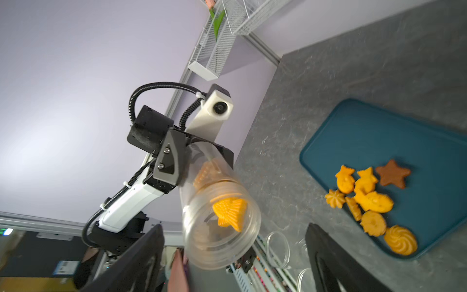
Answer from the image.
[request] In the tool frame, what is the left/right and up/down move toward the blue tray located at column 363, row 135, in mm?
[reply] 308 millimeters to the right, then 75 millimeters down
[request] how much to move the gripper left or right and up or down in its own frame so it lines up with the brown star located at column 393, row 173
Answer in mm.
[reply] 301 millimeters to the right, then 103 millimeters down
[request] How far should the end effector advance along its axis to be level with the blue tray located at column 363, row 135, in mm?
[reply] around 299 millimeters
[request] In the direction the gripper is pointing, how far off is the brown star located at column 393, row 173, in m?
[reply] around 0.195 meters
